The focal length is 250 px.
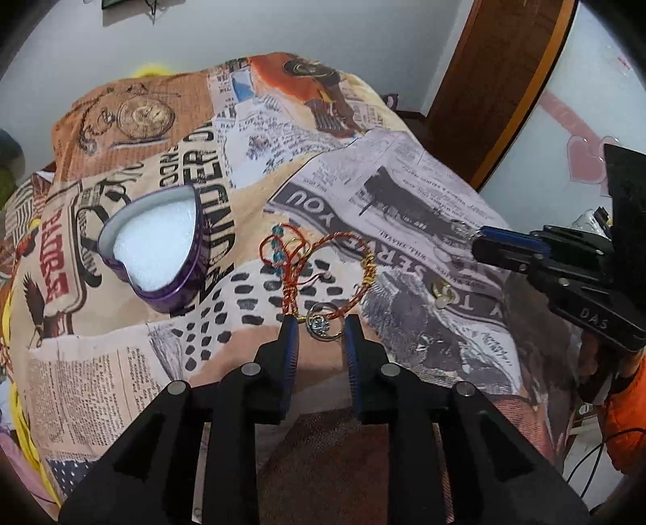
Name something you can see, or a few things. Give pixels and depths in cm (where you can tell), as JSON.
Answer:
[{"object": "purple heart-shaped tin", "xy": [156, 253], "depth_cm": 15.9}, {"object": "small gold ring", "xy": [437, 293]}, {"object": "pale stone", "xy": [321, 325], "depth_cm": 13.6}]

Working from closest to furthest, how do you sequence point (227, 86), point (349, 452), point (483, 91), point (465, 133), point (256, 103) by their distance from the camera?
point (349, 452), point (256, 103), point (227, 86), point (483, 91), point (465, 133)

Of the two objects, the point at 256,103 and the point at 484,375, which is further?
the point at 256,103

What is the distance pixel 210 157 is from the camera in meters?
0.242

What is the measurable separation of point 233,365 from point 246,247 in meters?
0.082

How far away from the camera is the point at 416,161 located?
31.1cm

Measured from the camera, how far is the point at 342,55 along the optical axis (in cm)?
115.1

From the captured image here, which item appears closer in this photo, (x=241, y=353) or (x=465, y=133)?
(x=241, y=353)

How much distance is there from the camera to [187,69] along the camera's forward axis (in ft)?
2.695

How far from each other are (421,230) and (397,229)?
27 mm

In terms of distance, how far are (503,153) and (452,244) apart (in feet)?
3.635

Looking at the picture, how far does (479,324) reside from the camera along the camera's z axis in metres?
0.140

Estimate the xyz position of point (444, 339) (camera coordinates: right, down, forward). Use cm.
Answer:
(7.4, 4.8, 13.4)

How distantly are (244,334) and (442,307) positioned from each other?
0.126 metres

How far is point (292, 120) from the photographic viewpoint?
34.5 centimetres

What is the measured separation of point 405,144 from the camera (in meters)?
0.333

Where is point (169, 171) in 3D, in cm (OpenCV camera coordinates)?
(-16.6, -9.5, 21.8)

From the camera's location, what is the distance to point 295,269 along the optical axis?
156 mm
